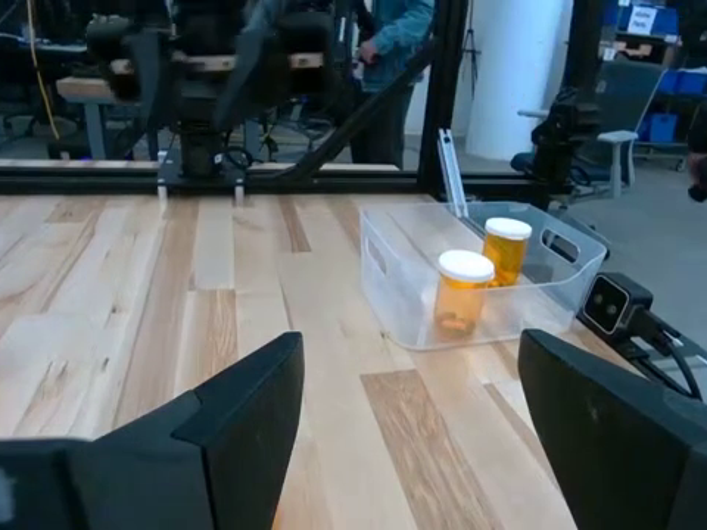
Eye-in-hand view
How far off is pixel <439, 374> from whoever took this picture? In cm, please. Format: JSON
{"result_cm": 37.2}
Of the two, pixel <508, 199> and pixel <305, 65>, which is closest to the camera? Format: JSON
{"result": "pixel <305, 65>"}
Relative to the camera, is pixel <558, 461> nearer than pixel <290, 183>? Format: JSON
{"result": true}
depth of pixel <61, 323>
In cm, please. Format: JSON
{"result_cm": 40.1}
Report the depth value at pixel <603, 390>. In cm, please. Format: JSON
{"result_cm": 7.2}
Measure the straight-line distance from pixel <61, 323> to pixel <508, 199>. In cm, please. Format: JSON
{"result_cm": 71.4}
